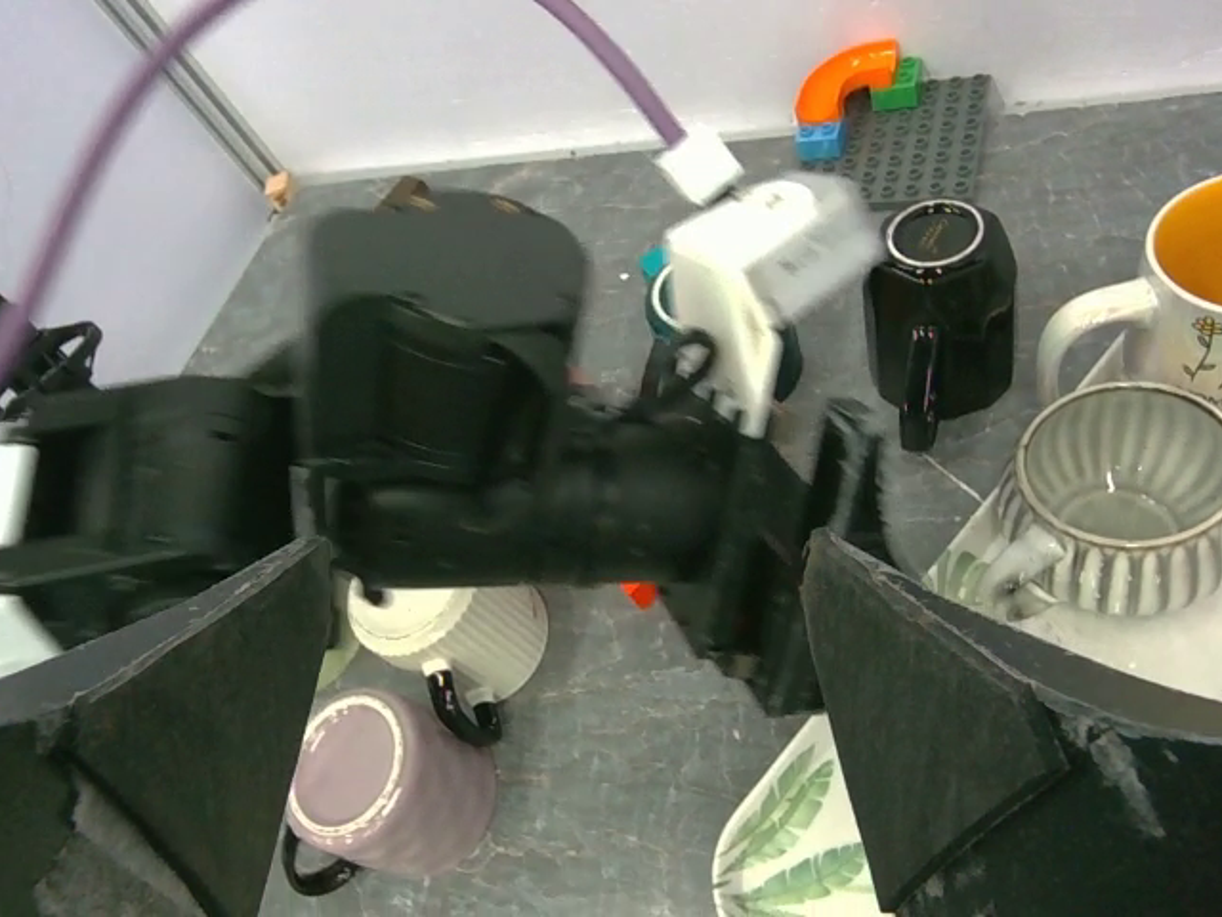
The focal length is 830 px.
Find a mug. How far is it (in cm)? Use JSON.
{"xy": [1127, 501], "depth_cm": 41.8}
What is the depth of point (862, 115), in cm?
63.3
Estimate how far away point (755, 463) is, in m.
0.243
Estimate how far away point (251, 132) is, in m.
0.936
